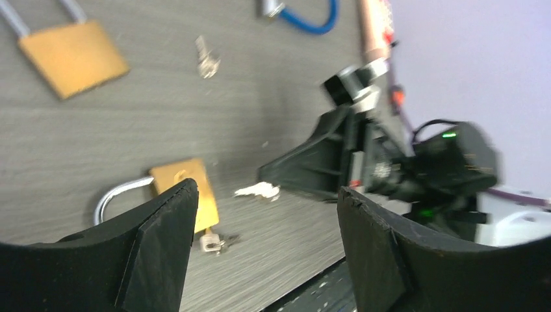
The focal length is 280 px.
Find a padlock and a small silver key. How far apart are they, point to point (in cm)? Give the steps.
Padlock: at (71, 51), depth ≈ 20.3 cm
Small silver key: at (209, 58), depth ≈ 31.0 cm
Gap across the image ≈ 8.3 cm
Depth gap = 31.0 - 20.3 = 10.7 cm
Distance = sqrt(gap across the image^2 + depth gap^2) = sqrt(8.3^2 + 10.7^2) = 13.5 cm
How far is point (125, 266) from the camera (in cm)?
7.7
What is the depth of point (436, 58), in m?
0.71
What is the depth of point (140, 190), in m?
0.24
